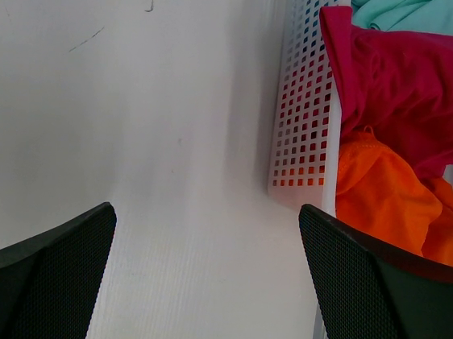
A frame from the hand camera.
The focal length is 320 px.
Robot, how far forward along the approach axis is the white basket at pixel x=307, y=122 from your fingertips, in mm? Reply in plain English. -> The axial distance from the jaws to the white basket at pixel x=307, y=122 is 138 millimetres.
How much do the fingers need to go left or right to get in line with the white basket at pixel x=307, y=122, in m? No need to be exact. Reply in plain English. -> Compared with the fingertips, the white basket at pixel x=307, y=122 sits off to the side by 0.09 metres right.
